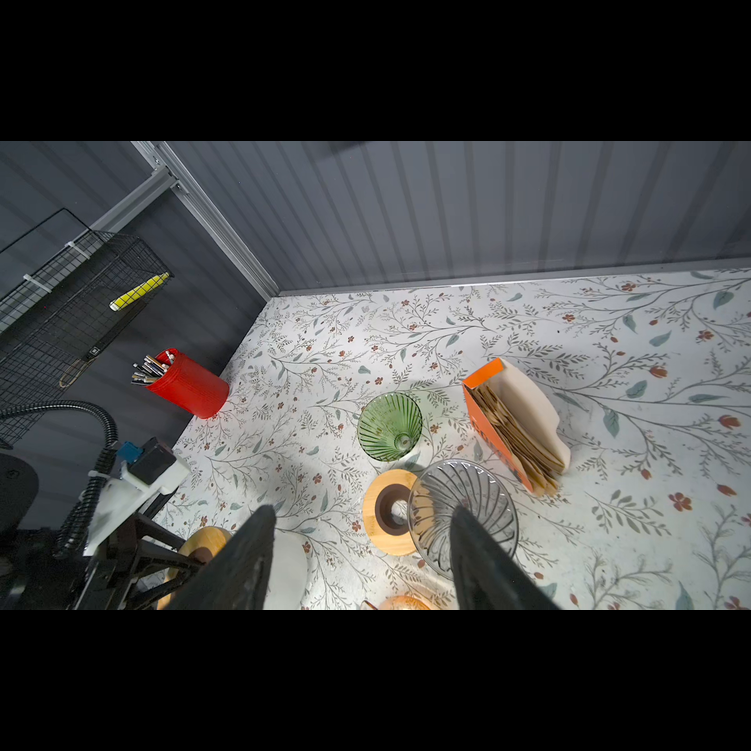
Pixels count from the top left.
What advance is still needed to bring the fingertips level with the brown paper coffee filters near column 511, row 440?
Approximately 166 mm.
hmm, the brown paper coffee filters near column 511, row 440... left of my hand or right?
Right.
